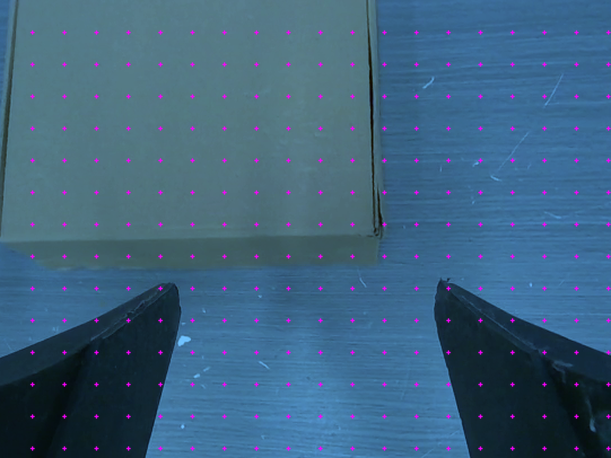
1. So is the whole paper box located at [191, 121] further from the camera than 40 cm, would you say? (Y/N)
N.
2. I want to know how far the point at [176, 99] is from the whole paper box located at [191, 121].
Estimated: 1.9 cm.
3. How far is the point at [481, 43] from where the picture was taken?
Maybe 34.2 cm.
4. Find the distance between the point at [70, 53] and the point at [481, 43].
Estimated: 30.2 cm.
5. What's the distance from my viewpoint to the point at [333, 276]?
I'd estimate 33.0 cm.
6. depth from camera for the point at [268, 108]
Roughly 28.9 cm from the viewpoint.
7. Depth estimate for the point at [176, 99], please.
Roughly 29.7 cm from the viewpoint.
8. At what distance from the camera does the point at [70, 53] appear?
Depth: 31.0 cm.
